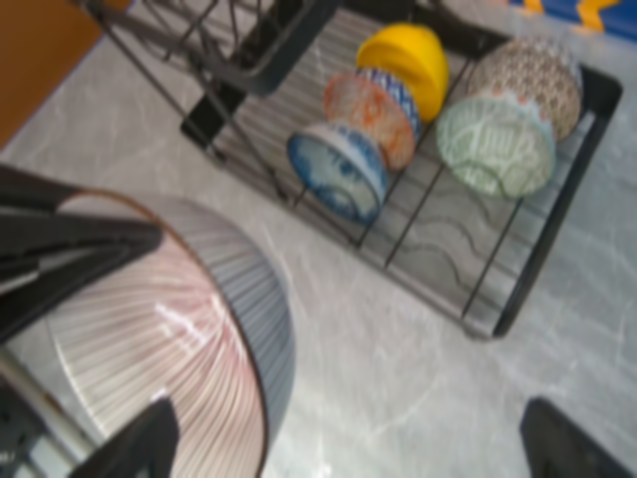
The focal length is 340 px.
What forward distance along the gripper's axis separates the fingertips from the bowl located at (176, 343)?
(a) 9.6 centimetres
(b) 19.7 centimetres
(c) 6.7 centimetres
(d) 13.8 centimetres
(c) 6.7 centimetres
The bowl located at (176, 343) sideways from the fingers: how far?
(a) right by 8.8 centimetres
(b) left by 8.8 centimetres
(b) left by 8.8 centimetres
